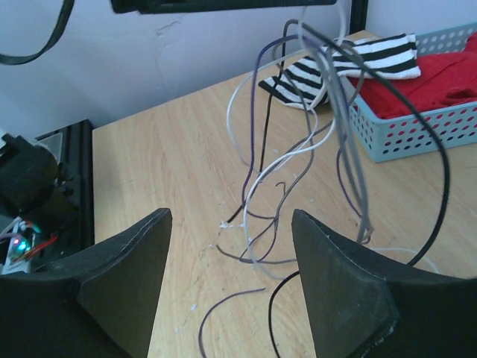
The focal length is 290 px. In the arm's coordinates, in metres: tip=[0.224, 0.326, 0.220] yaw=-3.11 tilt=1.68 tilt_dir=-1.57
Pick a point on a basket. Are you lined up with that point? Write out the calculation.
Basket: at (395, 138)
Where the gripper would land, going straight down: (278, 345)
Offset right in the picture ≈ 0.186 m
Offset up in the picture ≈ 0.225 m
Picture right, in the arm's axes = (cos(yaw), sin(yaw)) = (cos(-3.11), sin(-3.11)) = (-1.000, -0.032)
Picture up, in the arm's axes = (-sin(yaw), cos(yaw)) = (0.032, -1.000)
Move = offset right * picture right + offset up * picture up = 0.186 * (-1.000, -0.032) + 0.225 * (0.032, -1.000) = (-0.179, -0.231) m
Goal = tip + move = (0.224, 0.326) + (-0.179, -0.231) = (0.045, 0.095) m
Length of the move = sqrt((-0.179)^2 + (-0.231)^2) = 0.292 m
Lined up (within 0.02 m)? 0.292 >= 0.02, so no
